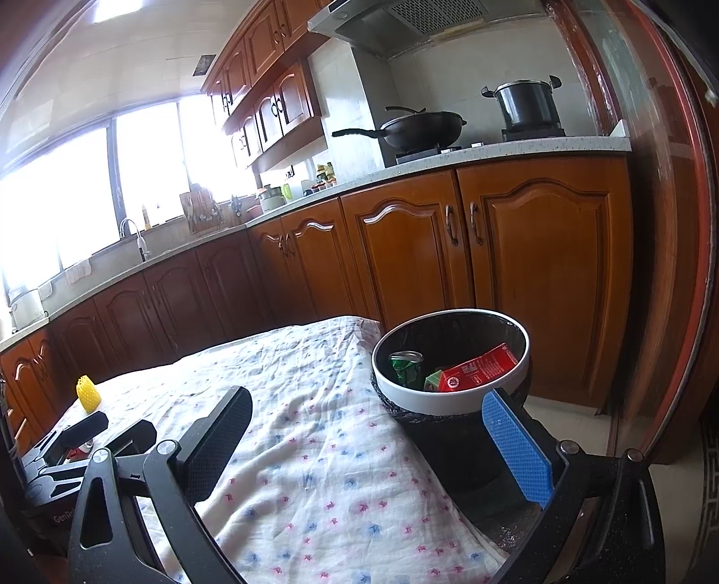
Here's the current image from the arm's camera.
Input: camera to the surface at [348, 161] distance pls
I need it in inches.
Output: 45.5 inches
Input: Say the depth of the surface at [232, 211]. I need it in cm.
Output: 171.0 centimeters
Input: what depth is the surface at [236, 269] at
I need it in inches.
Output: 58.6 inches
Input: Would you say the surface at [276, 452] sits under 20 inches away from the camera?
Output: yep
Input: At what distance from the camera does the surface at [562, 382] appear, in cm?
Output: 61.2 centimeters
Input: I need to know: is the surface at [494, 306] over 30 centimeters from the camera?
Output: yep
